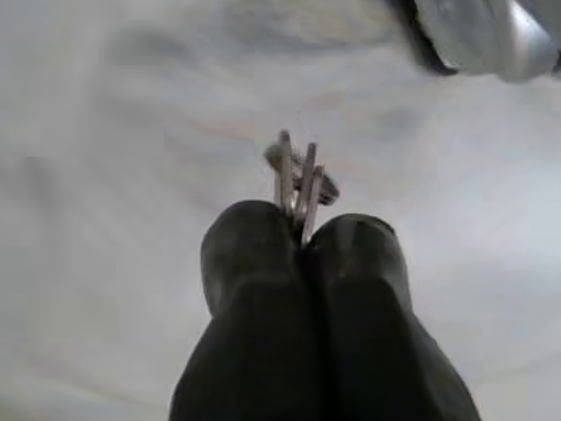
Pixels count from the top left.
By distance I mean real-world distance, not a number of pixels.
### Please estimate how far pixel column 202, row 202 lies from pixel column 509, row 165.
About 0.332 m

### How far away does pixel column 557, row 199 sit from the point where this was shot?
About 0.626 m

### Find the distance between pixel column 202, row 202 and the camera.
About 0.644 m

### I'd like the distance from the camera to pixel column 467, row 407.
About 0.065 m

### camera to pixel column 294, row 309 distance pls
About 0.067 m

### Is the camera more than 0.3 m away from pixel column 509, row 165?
Yes

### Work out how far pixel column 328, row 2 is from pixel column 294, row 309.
About 0.543 m

